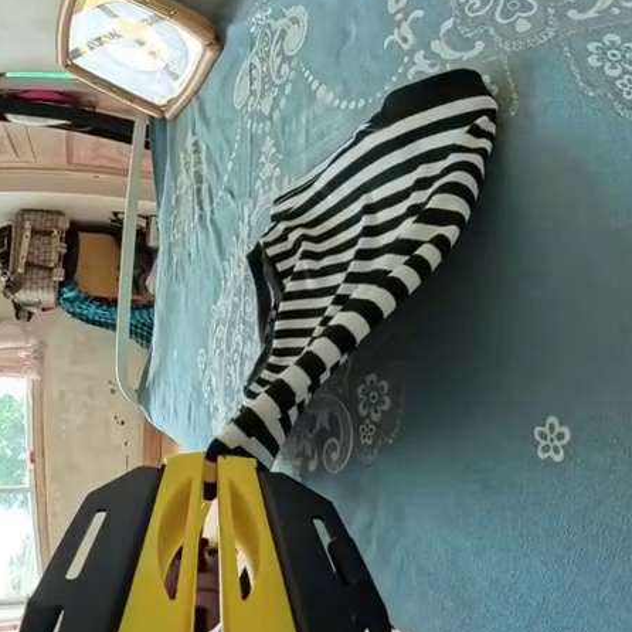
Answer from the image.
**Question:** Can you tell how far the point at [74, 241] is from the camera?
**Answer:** 226.0 cm

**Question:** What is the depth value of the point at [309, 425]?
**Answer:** 40.0 cm

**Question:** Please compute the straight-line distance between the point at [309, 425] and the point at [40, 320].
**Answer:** 309.9 cm

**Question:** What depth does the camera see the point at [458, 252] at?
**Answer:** 29.8 cm

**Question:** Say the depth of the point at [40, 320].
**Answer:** 266.8 cm

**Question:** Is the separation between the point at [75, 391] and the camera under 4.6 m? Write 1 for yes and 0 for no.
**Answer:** 1

